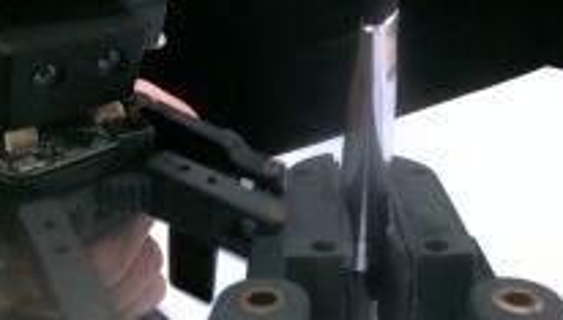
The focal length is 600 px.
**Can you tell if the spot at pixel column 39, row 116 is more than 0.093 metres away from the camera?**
Yes

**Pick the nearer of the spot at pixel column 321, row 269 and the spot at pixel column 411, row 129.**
The spot at pixel column 321, row 269

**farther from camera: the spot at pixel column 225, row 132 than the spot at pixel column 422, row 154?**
No

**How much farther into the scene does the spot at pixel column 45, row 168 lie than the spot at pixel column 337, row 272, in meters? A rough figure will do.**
0.09 metres

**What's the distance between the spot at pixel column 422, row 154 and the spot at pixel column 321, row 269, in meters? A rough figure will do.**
0.40 metres

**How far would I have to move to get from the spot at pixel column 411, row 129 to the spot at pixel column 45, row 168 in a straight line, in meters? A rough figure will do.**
0.38 metres

